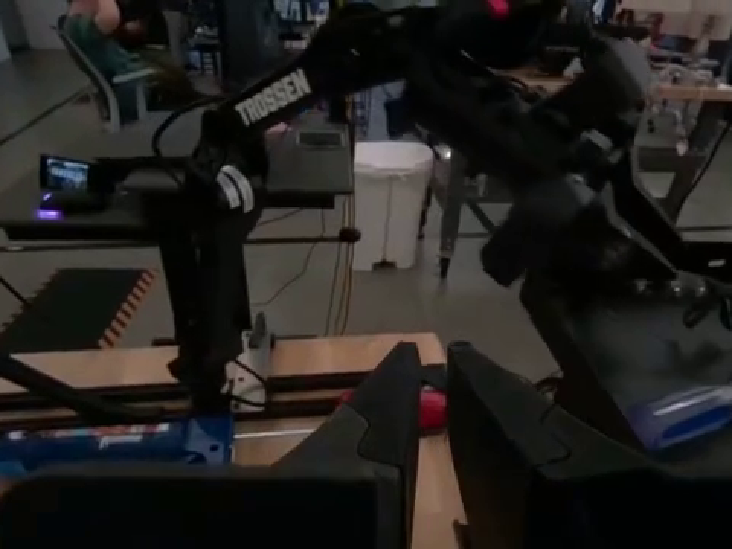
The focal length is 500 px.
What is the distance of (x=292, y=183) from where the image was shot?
1.01 metres

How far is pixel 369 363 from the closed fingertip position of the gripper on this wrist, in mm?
769

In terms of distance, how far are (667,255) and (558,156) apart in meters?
0.12

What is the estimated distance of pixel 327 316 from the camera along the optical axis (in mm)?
2182

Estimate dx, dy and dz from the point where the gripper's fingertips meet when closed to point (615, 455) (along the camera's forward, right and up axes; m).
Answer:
(-0.051, 0.016, -0.003)

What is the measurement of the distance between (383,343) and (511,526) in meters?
0.85

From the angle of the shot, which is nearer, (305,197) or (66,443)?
(66,443)

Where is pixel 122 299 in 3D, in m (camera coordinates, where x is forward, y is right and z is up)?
(2.264, -1.105, -0.114)

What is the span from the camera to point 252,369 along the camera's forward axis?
796 mm

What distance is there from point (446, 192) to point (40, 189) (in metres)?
1.63

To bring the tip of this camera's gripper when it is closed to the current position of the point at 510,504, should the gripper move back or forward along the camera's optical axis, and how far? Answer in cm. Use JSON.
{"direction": "back", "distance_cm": 4.2}

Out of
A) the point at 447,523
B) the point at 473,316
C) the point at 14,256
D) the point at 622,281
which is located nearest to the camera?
the point at 622,281

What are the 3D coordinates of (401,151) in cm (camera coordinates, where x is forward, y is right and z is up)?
(239.9, 17.7, 59.9)

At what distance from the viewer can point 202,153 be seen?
1.612 feet

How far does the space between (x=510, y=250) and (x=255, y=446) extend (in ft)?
1.84

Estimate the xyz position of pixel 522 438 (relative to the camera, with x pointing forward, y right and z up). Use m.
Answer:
(0.063, 0.020, -0.021)

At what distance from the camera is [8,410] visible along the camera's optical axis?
0.75 metres

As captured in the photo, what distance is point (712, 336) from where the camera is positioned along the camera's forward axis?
13.13 inches

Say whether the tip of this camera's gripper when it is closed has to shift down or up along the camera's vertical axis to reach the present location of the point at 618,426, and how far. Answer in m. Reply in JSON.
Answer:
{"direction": "down", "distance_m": 0.056}

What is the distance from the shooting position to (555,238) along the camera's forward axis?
0.25 metres

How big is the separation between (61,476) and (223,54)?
89.4 centimetres

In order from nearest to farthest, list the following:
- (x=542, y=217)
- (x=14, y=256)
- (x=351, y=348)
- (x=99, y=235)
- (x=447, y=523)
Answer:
(x=542, y=217), (x=447, y=523), (x=351, y=348), (x=99, y=235), (x=14, y=256)

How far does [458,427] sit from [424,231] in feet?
8.74

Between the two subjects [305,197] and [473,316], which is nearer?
[305,197]

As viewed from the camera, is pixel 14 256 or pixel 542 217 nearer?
pixel 542 217

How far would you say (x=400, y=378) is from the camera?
8.4 centimetres

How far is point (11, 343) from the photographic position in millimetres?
1990
